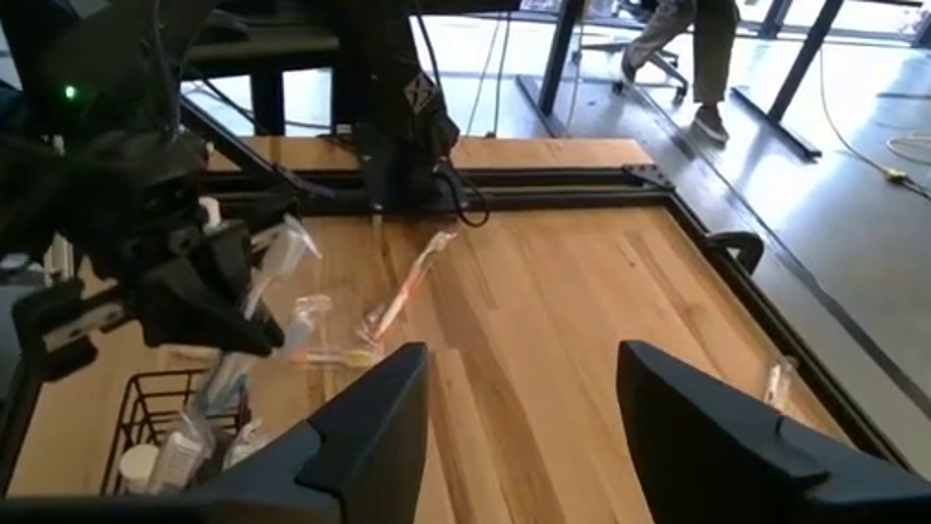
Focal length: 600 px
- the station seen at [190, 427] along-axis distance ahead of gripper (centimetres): 15.5
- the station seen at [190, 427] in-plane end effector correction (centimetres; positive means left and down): 15.6, 12.9
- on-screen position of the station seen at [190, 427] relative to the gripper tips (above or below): below
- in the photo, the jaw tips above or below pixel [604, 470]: above
